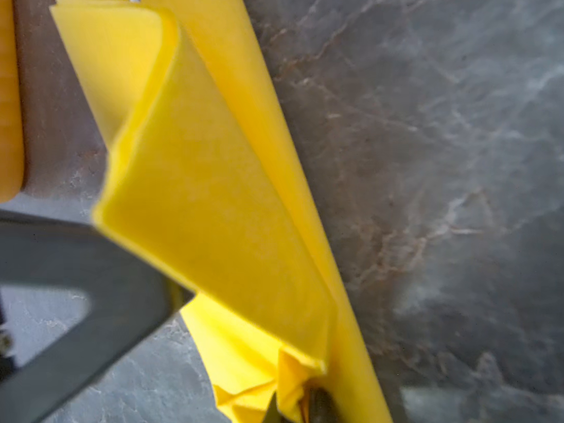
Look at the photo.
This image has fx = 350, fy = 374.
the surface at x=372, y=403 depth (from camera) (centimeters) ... 8.7
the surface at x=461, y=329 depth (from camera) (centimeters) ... 7.6
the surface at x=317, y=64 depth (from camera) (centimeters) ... 9.3
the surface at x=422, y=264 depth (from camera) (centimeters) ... 8.0
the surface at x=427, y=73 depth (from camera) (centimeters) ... 7.4
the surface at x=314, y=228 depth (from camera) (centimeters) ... 9.5
